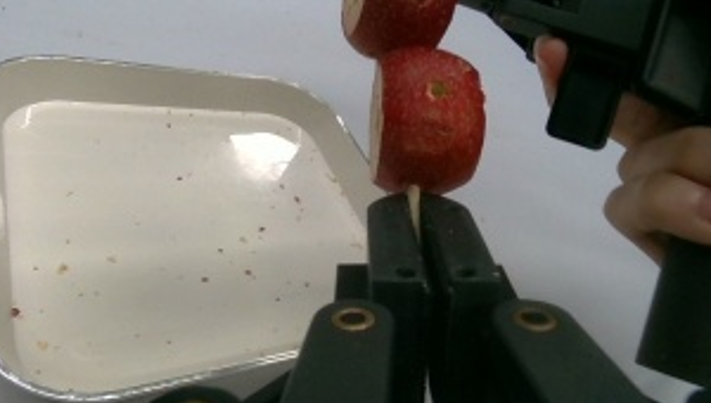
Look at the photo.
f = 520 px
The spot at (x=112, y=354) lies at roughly 149 mm from the camera.
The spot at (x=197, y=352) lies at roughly 160 mm from the camera.
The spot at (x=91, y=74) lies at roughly 217 mm from the camera.
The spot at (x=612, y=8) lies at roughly 145 mm from the camera.
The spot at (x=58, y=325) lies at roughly 149 mm from the camera.
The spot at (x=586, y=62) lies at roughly 153 mm from the camera.
